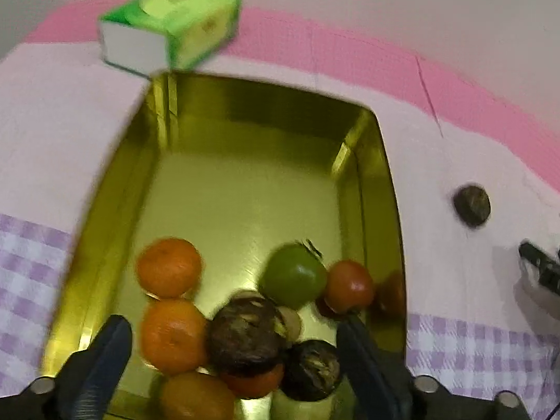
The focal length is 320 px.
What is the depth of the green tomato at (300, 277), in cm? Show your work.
Actual size ≈ 3.6 cm
Edges: (270, 257), (321, 292)
Apparent size = √((321 - 270)² + (292 - 257)²) = 62 px
Depth = focal length · actual size / apparent size = 320 · 3.6 / 62 = 18.6 cm
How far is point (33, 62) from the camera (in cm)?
30.1
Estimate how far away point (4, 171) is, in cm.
22.3
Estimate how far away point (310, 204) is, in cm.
23.2
